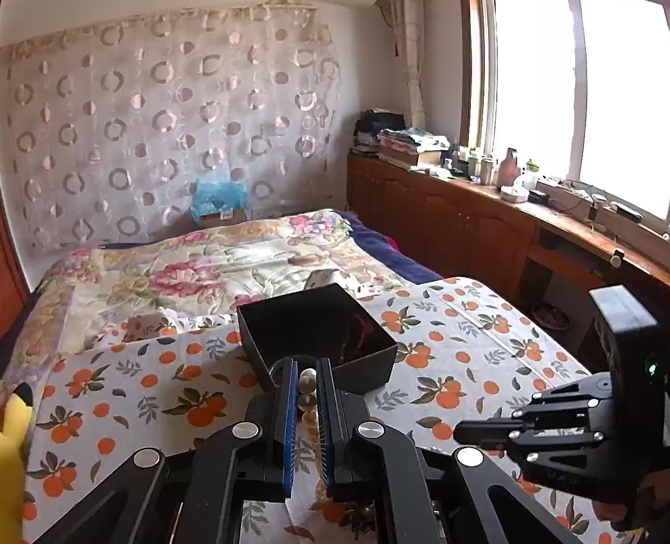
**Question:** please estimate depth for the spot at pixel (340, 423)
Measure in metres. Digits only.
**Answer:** 0.08

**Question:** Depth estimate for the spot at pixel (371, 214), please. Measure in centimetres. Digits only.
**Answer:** 222

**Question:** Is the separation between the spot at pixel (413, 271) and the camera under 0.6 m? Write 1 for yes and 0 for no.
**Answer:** 0

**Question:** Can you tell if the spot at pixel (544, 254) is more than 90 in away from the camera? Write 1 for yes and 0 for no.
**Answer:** 0

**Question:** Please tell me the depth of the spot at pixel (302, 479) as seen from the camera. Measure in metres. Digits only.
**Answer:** 0.22

